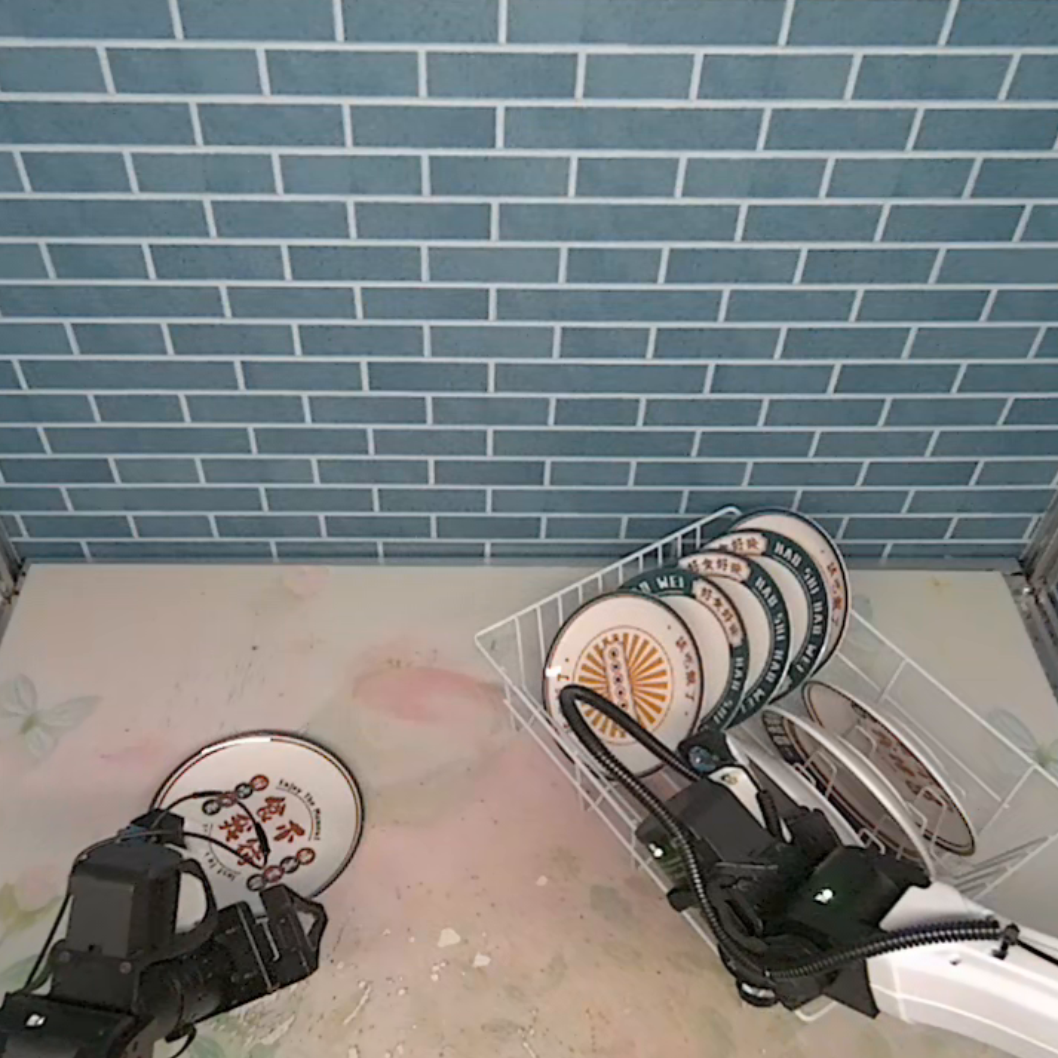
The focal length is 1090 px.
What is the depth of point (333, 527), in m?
1.240
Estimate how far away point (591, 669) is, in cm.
106.1
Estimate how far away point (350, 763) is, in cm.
105.4
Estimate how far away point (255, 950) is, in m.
0.734
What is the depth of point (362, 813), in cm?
100.4
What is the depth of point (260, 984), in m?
0.734
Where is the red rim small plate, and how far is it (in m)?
(833, 566), 1.029 m
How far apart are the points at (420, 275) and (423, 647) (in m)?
0.374
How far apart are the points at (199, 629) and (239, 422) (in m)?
0.230
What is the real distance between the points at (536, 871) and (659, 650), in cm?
23.3
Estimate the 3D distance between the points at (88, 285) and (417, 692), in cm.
49.4
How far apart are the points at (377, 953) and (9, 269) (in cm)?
69.8
